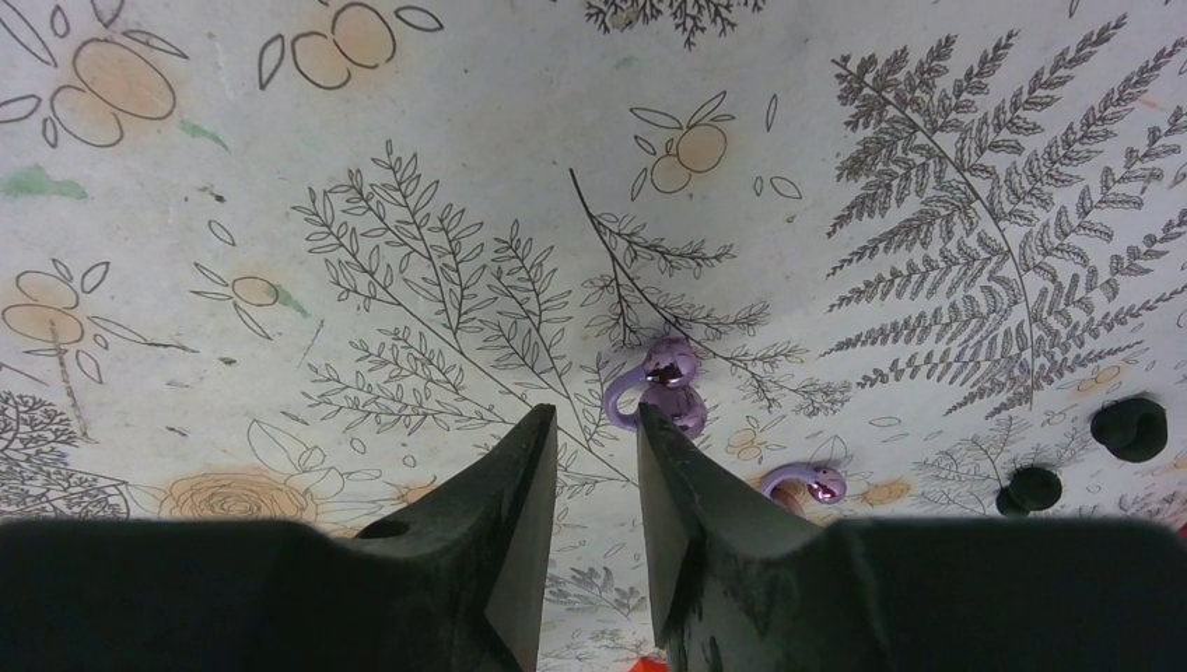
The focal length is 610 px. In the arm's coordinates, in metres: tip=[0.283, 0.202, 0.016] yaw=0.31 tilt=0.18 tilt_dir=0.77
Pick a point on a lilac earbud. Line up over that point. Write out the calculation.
Lilac earbud: pixel (669, 367)
Spot straight below the gripper: (588, 377)
Gap right in the picture ≈ 0.020 m
Gap up in the picture ≈ 0.005 m
Picture right, in the arm's axes = (cos(yaw), sin(yaw)) = (cos(0.31), sin(0.31)) = (0.952, 0.305)
Picture up, in the arm's axes = (-sin(yaw), cos(yaw)) = (-0.305, 0.952)
Move = gap right × picture right + gap up × picture up = 0.020 × (0.952, 0.305) + 0.005 × (-0.305, 0.952) = (0.018, 0.011) m
Target = tip + move = (0.283, 0.202) + (0.018, 0.011) = (0.301, 0.213) m
Distance to move = √(0.018² + 0.011²) = 0.021 m
Lined up before moving (within 0.02 m)? 0.021 ≥ 0.02, so no
